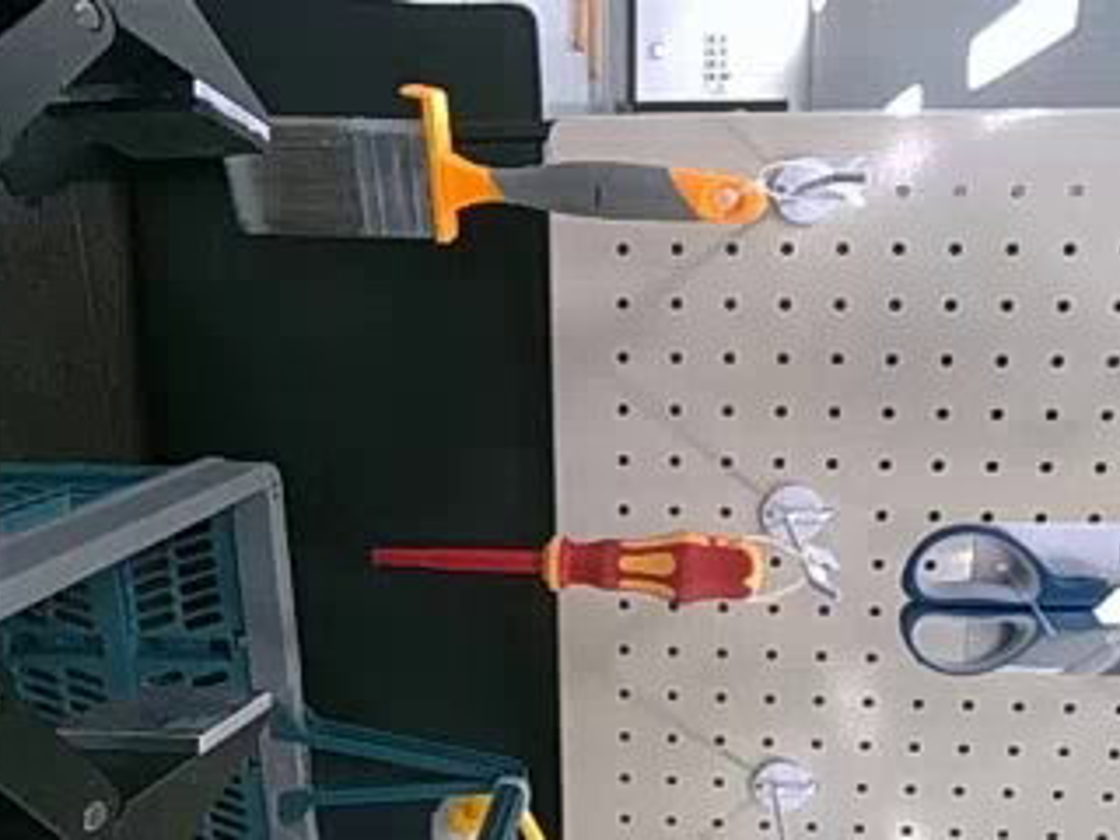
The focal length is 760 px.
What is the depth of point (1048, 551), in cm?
34.2
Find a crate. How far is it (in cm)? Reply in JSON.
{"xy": [138, 628], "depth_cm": 35.6}
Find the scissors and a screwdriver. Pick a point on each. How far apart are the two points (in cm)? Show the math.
Scissors: at (988, 596), depth ≈ 34.3 cm
Screwdriver: at (687, 568), depth ≈ 34.5 cm
Offset across the image ≈ 13.7 cm
Depth offset = 34.5 − 34.3 = 0.2 cm
Straight-line distance = √(offset across the image² + depth offset²) = √(13.7² + 0.2²) = 13.7 cm
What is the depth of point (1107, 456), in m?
0.41
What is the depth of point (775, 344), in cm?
41.1
